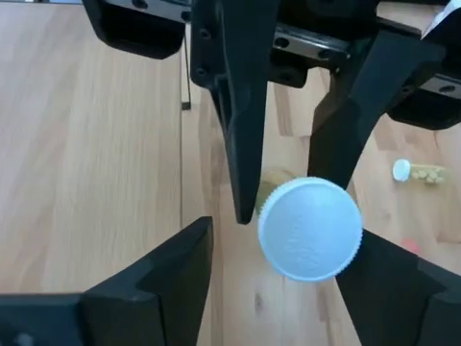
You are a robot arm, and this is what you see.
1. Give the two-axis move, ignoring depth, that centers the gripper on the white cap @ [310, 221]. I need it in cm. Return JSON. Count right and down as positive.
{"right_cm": 0.6, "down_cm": -1.9}
